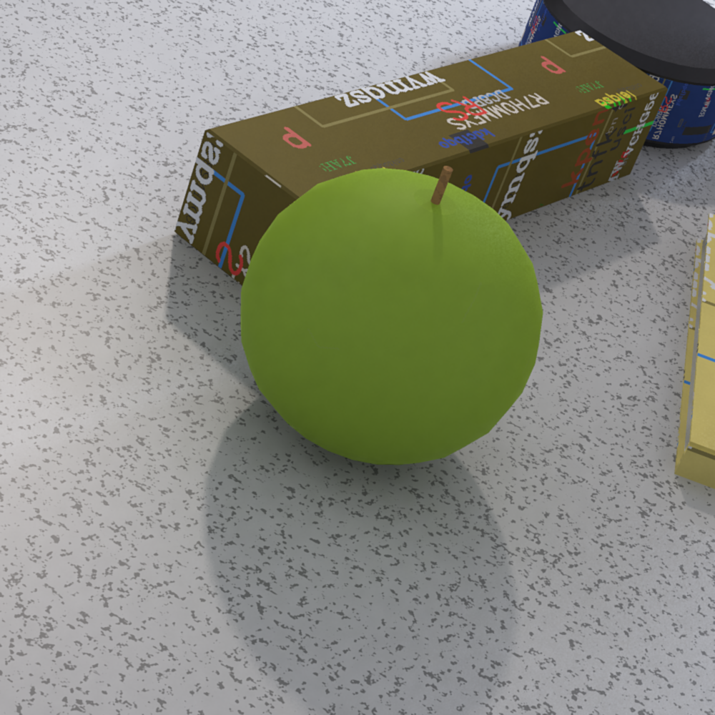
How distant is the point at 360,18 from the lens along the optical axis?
762 mm

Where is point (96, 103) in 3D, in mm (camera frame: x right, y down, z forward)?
(-84, -82, 649)

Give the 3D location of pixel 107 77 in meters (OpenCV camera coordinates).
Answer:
(-0.083, -0.093, 0.665)

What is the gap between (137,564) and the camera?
0.479 meters

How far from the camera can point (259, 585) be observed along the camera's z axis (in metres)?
0.486

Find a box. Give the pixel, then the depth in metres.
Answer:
(424,123), 0.624 metres

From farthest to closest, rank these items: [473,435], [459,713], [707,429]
[707,429] → [473,435] → [459,713]

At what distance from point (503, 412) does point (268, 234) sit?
0.250ft

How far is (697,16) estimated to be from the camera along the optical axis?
772 mm

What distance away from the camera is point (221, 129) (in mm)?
582

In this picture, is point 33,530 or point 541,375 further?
point 541,375

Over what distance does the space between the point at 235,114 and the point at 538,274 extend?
116mm

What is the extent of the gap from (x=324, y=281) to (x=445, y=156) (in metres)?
0.127

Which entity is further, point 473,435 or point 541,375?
point 541,375

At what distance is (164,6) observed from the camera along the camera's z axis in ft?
2.358

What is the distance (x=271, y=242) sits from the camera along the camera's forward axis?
51.4cm

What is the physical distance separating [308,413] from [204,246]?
4.04 inches

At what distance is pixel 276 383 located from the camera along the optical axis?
1.676ft
